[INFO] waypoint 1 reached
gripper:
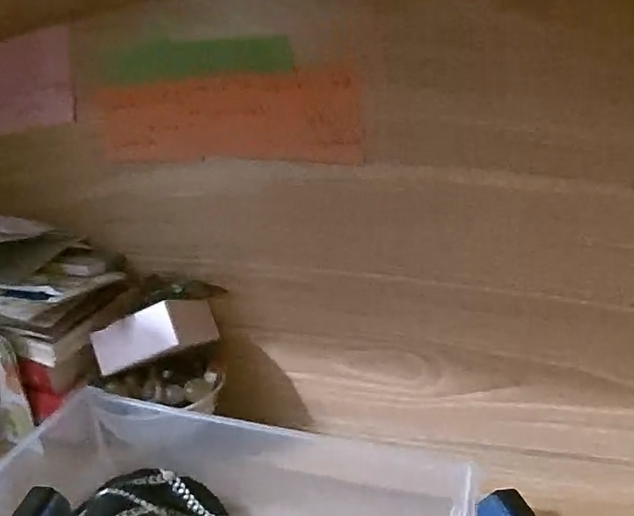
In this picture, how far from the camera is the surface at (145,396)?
37.9 cm.
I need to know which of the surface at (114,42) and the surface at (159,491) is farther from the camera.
The surface at (114,42).
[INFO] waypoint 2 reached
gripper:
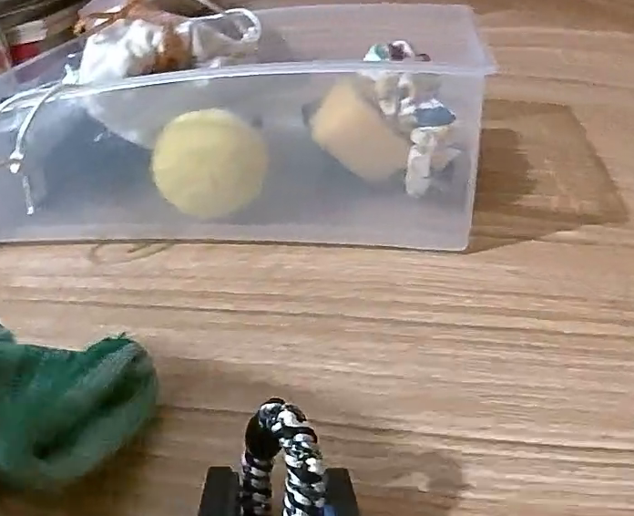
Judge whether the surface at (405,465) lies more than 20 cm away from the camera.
No.
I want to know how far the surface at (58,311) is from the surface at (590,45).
41.5 cm.
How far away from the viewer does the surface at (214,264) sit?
21.9 cm.
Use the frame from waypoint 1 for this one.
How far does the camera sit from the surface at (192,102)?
39.7 cm.
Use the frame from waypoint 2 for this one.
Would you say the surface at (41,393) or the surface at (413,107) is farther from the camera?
The surface at (413,107).
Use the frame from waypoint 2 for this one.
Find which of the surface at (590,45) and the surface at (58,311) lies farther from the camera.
The surface at (590,45).
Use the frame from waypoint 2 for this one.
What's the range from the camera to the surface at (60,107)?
20.2 cm.
